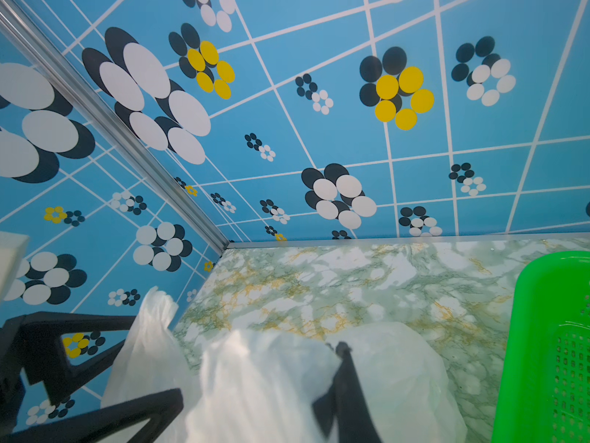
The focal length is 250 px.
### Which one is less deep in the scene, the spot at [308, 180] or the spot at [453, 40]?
Between the spot at [308, 180] and the spot at [453, 40], the one closer to the camera is the spot at [453, 40].

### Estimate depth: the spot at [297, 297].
The spot at [297, 297] appears at a camera distance of 53.4 cm.

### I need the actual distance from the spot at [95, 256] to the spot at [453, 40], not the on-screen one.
The actual distance between the spot at [95, 256] and the spot at [453, 40] is close to 77.8 cm.

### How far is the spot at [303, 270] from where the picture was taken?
From the lens, the spot at [303, 270] is about 58.0 cm away.

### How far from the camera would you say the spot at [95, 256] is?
The picture puts the spot at [95, 256] at a depth of 62.8 cm.

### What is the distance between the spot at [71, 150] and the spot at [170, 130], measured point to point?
The distance of the spot at [71, 150] from the spot at [170, 130] is about 20.1 cm.

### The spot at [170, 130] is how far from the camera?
The camera sees the spot at [170, 130] at a depth of 60.2 cm.

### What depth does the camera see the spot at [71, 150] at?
Measured from the camera, the spot at [71, 150] is 60.1 cm away.

